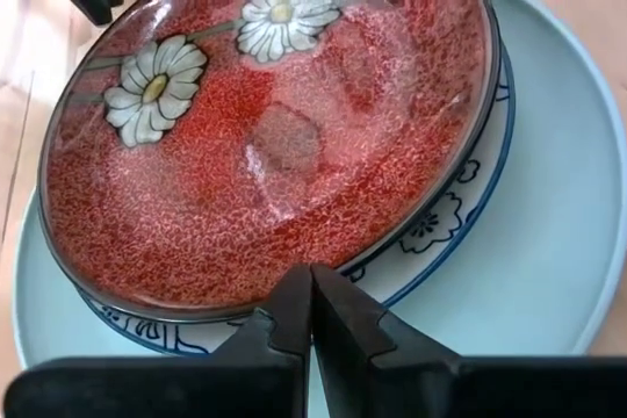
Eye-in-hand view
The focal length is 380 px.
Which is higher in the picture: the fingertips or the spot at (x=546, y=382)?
the fingertips

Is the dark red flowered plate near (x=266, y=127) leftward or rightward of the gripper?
left

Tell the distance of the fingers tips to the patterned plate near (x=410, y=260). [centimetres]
about 3.8 centimeters

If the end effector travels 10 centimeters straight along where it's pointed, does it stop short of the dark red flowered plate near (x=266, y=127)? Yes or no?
no

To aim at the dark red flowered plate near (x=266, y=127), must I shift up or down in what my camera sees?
up

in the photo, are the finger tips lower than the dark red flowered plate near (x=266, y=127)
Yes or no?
yes

